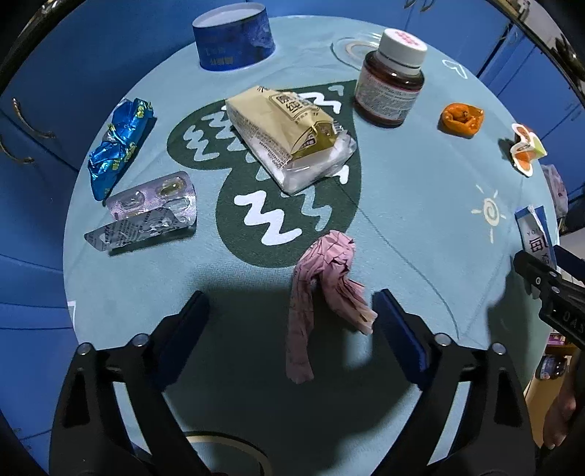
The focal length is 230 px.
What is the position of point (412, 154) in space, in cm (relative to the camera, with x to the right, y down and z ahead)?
(8.7, -5.8, 13.8)

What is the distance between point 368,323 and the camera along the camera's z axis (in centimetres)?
10.1

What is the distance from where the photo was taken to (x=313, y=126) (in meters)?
0.106

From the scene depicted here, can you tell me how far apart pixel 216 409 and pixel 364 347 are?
9.5 centimetres

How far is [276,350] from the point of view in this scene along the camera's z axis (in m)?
0.109

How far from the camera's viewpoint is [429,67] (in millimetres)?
174

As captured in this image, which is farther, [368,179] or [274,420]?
[368,179]

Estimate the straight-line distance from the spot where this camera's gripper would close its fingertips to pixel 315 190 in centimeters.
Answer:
6.3

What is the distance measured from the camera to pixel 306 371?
0.281ft

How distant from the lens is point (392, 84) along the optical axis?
10.7 cm

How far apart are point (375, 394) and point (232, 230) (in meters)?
0.129

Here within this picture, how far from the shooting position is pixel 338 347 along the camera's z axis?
0.109m

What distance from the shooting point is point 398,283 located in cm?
11.7

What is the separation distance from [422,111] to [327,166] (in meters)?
0.119

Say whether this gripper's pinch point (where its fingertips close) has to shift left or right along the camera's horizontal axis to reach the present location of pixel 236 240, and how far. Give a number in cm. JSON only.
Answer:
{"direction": "left", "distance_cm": 3.1}

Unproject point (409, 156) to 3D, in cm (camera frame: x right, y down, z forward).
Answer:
(8.4, -5.6, 13.8)

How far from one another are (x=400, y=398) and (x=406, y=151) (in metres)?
0.165

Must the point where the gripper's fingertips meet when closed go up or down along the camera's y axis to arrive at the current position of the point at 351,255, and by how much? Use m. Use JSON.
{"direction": "up", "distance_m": 0.025}

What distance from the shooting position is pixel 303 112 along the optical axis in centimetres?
10.7

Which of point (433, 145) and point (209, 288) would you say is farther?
point (433, 145)

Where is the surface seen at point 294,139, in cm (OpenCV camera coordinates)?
(0.1, -5.1, 11.2)

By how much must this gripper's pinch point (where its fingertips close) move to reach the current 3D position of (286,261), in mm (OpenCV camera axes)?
(-3, -21, -10)

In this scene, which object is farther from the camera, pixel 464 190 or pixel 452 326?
pixel 464 190

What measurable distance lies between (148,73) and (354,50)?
0.245m

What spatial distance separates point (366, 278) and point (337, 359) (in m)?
0.048
